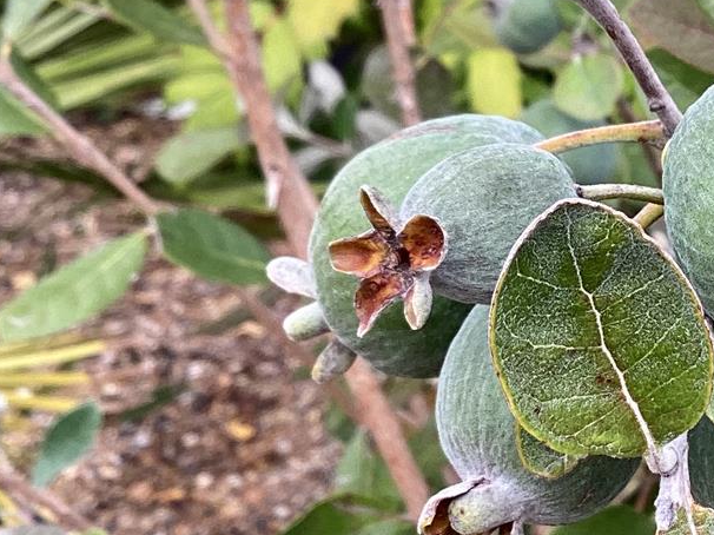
The dried brown calyx near <390, 262> measures 16 mm across.
The longest side of the dried brown calyx near <390, 262> is approximately 23 mm.
